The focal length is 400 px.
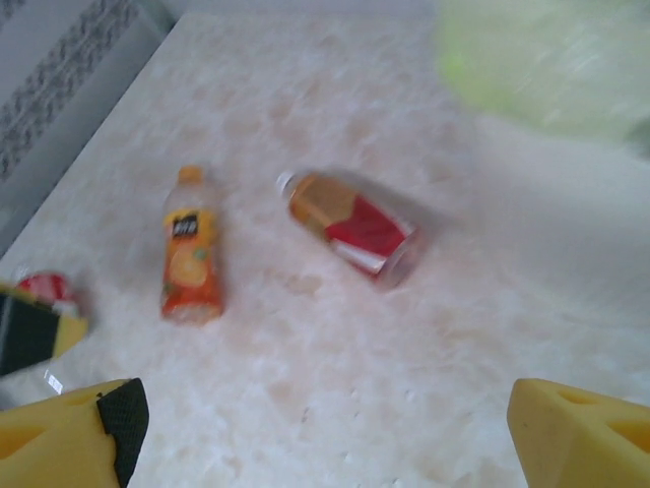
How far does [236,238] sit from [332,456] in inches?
10.80

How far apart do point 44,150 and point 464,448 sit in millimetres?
794

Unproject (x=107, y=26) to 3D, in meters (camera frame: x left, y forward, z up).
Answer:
(0.405, 0.735, 0.411)

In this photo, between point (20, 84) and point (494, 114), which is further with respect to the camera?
point (20, 84)

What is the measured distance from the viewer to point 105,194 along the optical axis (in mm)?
623

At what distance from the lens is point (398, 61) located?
21.58 inches

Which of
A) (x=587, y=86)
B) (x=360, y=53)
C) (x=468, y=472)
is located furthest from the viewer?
(x=360, y=53)

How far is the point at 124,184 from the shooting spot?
24.31 inches

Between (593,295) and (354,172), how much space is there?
0.288 metres

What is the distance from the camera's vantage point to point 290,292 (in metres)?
0.447

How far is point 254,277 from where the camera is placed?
0.471 meters

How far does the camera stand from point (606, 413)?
72mm

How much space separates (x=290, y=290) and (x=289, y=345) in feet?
0.202

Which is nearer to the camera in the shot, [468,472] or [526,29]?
[526,29]

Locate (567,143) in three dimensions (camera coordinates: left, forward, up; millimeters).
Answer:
(-101, 165, 44)

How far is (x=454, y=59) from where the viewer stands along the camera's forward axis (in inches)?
7.50

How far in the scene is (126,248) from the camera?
1.824 feet
